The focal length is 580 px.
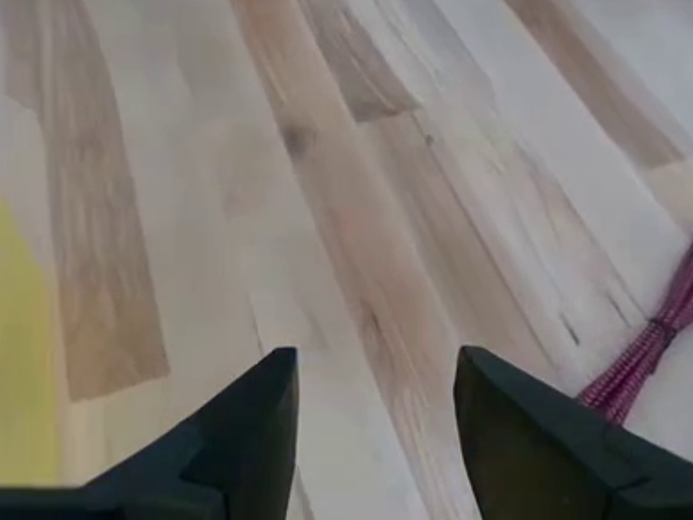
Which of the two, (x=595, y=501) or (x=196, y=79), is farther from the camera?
(x=196, y=79)

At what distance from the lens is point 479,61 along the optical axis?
374mm

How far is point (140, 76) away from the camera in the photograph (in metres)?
0.38

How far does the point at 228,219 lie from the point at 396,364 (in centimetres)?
12.1

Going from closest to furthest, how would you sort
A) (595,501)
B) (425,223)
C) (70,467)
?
1. (595,501)
2. (70,467)
3. (425,223)

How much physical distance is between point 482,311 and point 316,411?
3.67 inches

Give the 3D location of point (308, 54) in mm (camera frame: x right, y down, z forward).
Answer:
(-25, -135, 382)

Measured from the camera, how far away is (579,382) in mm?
261

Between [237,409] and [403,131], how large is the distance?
0.945ft

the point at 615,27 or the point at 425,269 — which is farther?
the point at 615,27

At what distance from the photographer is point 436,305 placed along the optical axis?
0.28 meters

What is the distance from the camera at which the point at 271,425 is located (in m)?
0.08

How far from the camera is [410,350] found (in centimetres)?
27.0

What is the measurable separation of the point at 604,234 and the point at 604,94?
105 millimetres

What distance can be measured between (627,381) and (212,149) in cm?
24.9

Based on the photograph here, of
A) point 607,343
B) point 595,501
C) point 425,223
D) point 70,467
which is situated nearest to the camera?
point 595,501

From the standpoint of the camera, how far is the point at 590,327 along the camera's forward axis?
275 millimetres

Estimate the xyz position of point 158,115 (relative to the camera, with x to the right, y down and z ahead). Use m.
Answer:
(-0.117, -0.089, 0.355)

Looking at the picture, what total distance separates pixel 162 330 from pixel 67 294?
5.7 cm

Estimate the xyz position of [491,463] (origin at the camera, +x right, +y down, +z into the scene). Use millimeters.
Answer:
(21, 30, 86)

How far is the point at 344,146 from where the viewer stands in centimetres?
33.9

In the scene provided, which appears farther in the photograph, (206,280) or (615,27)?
(615,27)

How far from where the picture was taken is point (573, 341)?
0.27 meters
